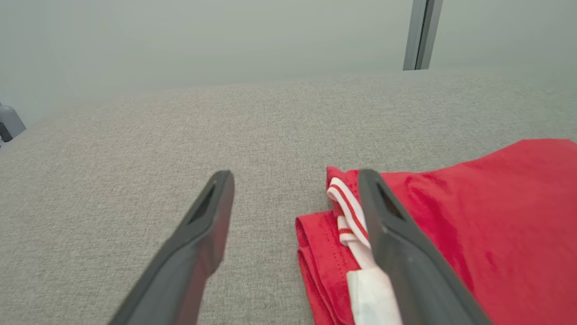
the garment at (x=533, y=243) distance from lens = 15.2 cm
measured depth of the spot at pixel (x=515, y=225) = 16.0 cm
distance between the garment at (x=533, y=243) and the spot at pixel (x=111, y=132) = 38.0 cm
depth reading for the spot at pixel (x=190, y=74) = 72.0 cm
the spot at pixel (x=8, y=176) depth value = 30.4 cm
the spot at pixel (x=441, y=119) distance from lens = 29.5 cm
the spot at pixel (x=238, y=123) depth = 32.8 cm
